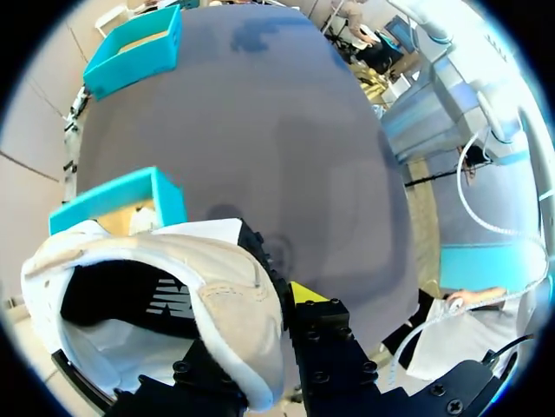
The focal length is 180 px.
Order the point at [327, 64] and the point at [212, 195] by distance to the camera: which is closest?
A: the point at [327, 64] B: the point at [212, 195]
B: the point at [212, 195]
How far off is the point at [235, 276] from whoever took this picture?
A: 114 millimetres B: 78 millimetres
B: 78 millimetres
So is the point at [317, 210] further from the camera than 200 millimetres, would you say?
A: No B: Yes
B: Yes
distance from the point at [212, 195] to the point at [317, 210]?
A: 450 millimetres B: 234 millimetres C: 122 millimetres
B: 234 millimetres
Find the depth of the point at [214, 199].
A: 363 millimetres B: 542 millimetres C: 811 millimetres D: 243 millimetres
A: 363 millimetres
